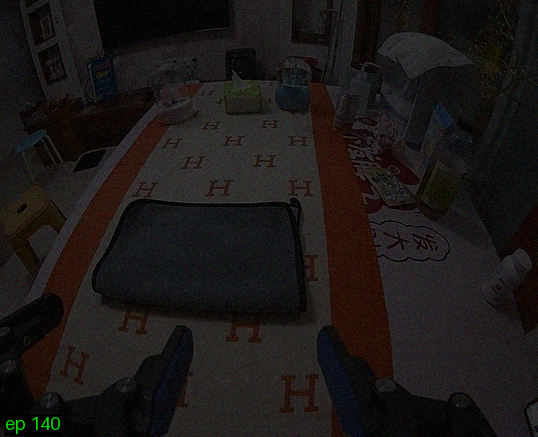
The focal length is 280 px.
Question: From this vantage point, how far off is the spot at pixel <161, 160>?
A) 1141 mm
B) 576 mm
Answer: B

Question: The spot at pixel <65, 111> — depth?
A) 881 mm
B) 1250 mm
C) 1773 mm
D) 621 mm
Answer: C

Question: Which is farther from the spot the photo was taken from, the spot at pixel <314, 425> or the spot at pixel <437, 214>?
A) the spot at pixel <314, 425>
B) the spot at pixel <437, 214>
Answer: B

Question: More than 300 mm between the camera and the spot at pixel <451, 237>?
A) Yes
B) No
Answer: A

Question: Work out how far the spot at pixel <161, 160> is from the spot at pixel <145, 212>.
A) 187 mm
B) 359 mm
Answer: A

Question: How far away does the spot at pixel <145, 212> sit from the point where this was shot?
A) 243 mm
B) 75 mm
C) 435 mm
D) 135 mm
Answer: C

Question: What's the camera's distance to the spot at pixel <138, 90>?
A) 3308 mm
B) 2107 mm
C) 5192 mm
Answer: B

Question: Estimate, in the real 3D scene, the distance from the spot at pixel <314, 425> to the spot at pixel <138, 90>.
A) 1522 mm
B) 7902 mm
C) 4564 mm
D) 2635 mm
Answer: D

